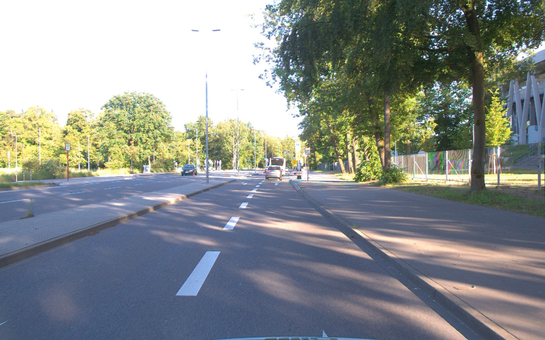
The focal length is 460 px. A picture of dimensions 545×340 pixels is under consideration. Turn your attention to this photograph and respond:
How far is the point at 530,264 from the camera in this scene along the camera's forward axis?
6.45 meters

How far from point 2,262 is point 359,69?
18.5 meters

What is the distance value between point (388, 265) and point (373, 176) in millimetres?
29692

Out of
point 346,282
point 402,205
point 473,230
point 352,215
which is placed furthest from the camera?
point 402,205

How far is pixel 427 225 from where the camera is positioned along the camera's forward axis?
10.7 metres

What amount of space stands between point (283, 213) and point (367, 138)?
2269cm

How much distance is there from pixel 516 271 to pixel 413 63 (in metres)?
13.9

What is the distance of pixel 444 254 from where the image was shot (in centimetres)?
738

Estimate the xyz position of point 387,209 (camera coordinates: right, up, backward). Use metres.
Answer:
(3.46, -1.28, -14.39)

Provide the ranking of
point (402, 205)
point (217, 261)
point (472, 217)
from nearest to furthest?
1. point (217, 261)
2. point (472, 217)
3. point (402, 205)

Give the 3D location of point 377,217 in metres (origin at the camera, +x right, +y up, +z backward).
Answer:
(2.75, -1.32, -12.50)

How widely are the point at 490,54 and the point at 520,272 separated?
15.7m

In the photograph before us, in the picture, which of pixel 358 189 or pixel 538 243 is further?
pixel 358 189

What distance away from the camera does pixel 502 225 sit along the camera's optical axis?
9.99 metres

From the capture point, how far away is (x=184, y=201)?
62.4ft

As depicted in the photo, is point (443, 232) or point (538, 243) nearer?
point (538, 243)

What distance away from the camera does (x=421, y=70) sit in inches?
696

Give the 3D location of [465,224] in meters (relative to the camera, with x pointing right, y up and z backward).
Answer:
(4.21, -1.22, -10.24)

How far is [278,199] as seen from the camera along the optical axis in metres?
21.6

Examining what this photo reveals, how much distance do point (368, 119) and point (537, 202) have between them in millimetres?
18621

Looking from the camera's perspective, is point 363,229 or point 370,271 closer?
point 370,271

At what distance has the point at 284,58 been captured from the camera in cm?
1589

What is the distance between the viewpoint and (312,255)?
26.2ft
